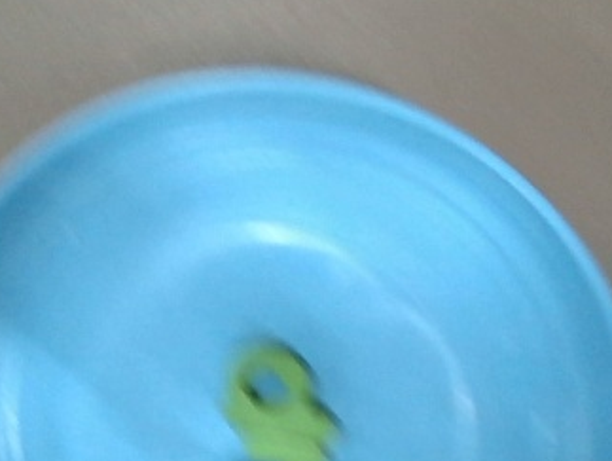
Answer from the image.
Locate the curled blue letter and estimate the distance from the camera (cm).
Not in view
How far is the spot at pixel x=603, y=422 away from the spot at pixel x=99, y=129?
Approximately 15.0 cm
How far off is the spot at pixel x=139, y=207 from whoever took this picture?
Approximately 20.3 cm
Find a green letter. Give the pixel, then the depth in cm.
x=281, y=414, 20.5 cm
